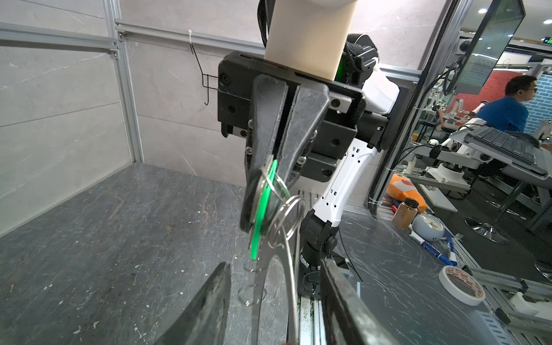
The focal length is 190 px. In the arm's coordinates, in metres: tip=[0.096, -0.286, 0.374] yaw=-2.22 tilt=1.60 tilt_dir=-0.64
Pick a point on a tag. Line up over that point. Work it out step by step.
Tag: at (260, 215)
Where the gripper would land: (274, 274)
Error right in the image ≈ -0.009 m
Error up in the image ≈ 0.001 m
Image right, in the arm's axes = (cos(yaw), sin(yaw)) = (cos(-2.22), sin(-2.22)) = (-0.605, -0.797)
Image up, in the arm's axes = (-sin(yaw), cos(yaw)) = (0.797, -0.605)
Move = error right * image right + error up * image up = -0.009 * (-0.605, -0.797) + 0.001 * (0.797, -0.605) = (0.006, 0.007) m
Goal = tip + move = (0.096, -0.286) + (0.006, 0.007) = (0.102, -0.279) m
Length of the move = sqrt(0.006^2 + 0.007^2) = 0.009 m
Already lined up (within 0.02 m)? 0.009 < 0.02, so yes
